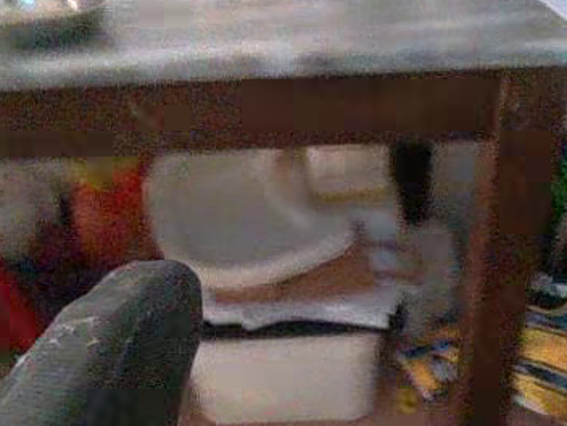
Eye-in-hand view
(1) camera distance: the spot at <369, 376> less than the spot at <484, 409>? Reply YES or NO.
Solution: NO.
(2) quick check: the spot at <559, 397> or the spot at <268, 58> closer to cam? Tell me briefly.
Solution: The spot at <268, 58>, by the look of it.
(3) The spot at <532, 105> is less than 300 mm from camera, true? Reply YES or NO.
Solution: NO.
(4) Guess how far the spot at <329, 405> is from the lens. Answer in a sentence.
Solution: The depth is 1039 mm.
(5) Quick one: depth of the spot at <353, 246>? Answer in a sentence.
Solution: It's roughly 1045 mm from the lens.
